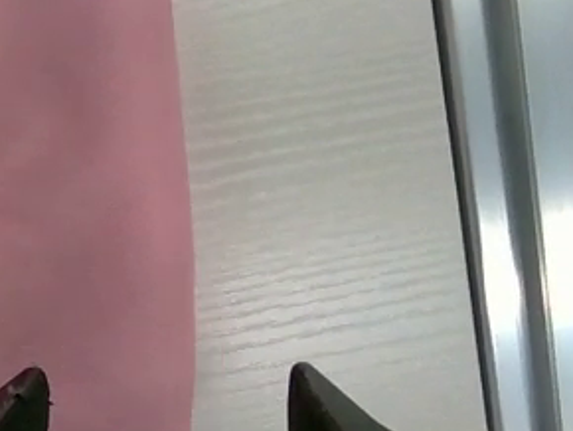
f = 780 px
<question>what is distance of pixel (526,309) to the camera
(in centimetres) Leave out the unit.</question>
<answer>23.6</answer>
<question>Straight-line distance, pixel (8,246) to pixel (323,344)? (in centimetres) Leave out the unit.</question>
<answer>9.2</answer>
<question>Check whether the distance from the camera to pixel (16,70) exceeds 13cm.</question>
<answer>yes</answer>
